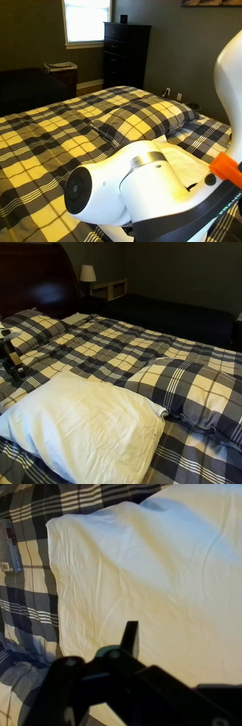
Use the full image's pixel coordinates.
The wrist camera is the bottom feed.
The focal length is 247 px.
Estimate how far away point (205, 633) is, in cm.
28.5
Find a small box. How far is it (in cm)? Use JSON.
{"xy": [7, 546], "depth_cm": 84.4}
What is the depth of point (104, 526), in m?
0.40
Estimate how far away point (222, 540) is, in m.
0.27
